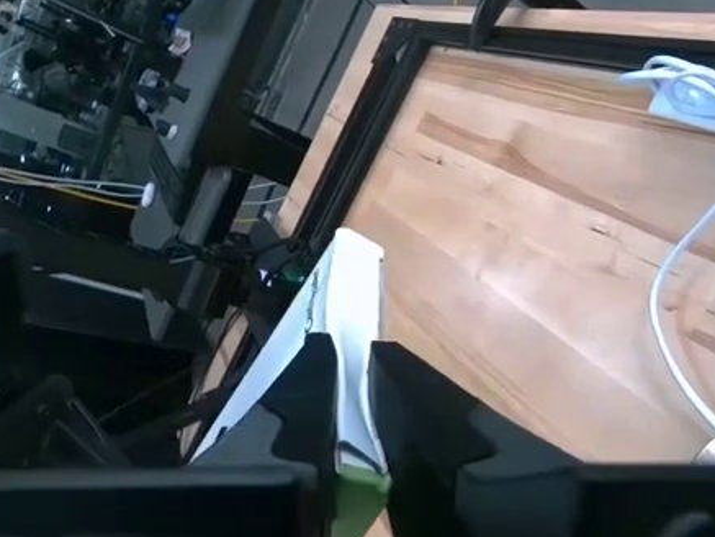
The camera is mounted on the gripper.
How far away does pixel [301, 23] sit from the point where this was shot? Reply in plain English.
Roughly 3521 mm from the viewpoint.
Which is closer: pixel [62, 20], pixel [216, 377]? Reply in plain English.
pixel [216, 377]
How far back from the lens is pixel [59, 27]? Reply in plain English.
Roughly 3167 mm from the viewpoint.
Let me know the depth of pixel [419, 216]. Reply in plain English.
I'd say 547 mm.
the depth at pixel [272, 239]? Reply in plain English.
Around 755 mm.
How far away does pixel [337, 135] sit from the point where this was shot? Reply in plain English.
732 mm or so.
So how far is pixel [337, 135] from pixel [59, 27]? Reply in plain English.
3342 mm or so.
